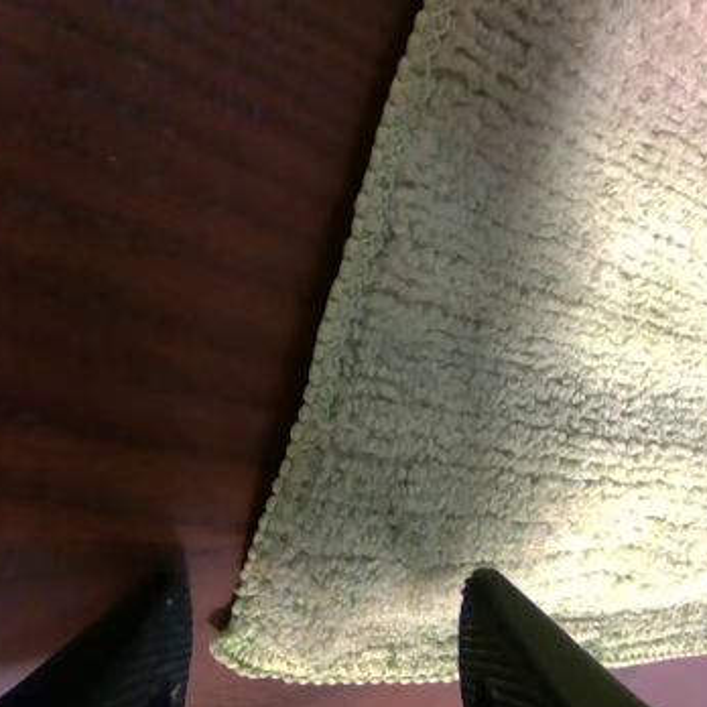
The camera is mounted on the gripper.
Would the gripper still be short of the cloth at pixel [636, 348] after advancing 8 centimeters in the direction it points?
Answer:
no
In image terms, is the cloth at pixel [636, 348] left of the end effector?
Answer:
no
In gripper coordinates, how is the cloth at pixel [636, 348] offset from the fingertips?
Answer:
right 6.0 centimeters, up 2.2 centimeters, forward 4.0 centimeters
